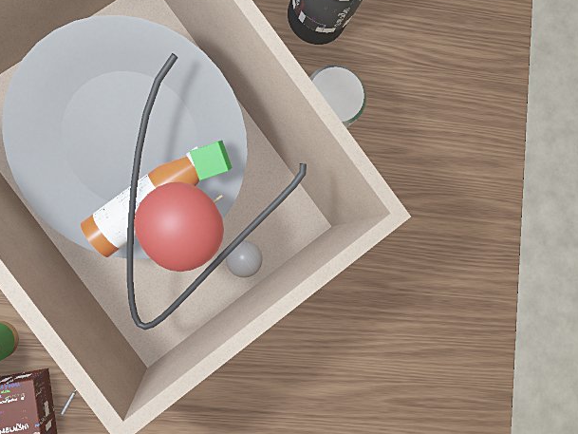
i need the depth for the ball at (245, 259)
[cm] It's about 64.0cm away.
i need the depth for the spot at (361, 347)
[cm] It's about 70.0cm away.
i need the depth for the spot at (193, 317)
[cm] It's about 66.8cm away.
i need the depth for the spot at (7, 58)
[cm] It's about 63.1cm away.
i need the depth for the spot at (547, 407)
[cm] It's about 174.0cm away.
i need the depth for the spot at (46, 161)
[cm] It's about 58.1cm away.
